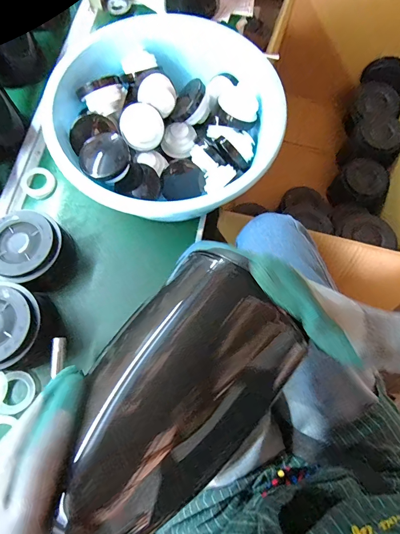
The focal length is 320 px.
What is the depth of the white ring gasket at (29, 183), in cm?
59.8
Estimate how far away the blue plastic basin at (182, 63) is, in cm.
55.8
